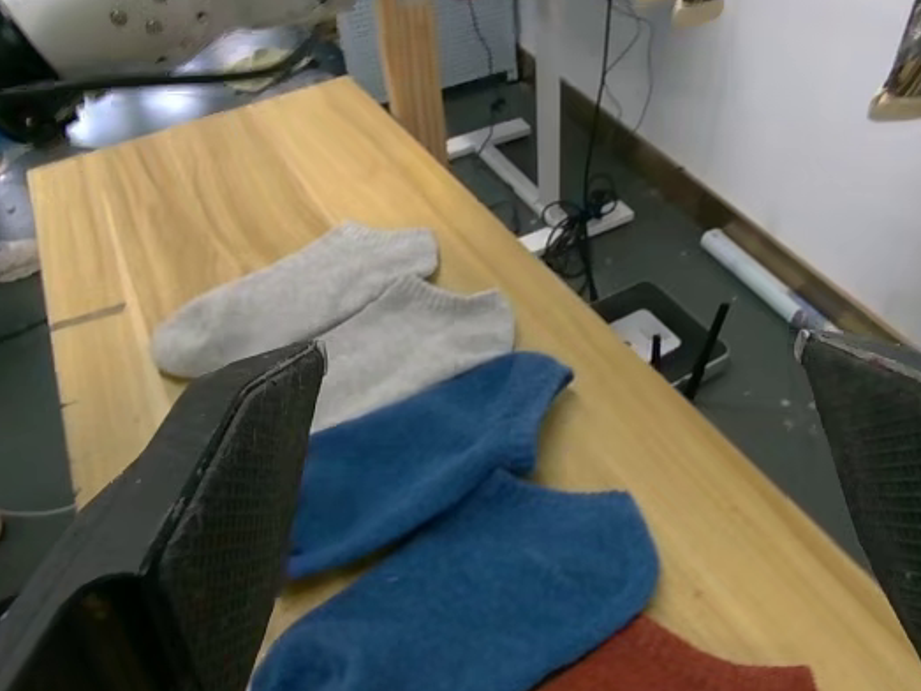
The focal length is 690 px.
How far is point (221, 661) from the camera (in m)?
0.07
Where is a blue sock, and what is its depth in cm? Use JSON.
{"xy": [527, 573], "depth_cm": 29.2}
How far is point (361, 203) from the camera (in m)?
0.55
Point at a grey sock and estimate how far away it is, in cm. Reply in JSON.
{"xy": [319, 286], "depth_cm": 45.7}
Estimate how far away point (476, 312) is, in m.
0.42
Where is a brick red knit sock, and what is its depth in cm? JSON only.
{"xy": [643, 667], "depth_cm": 27.2}
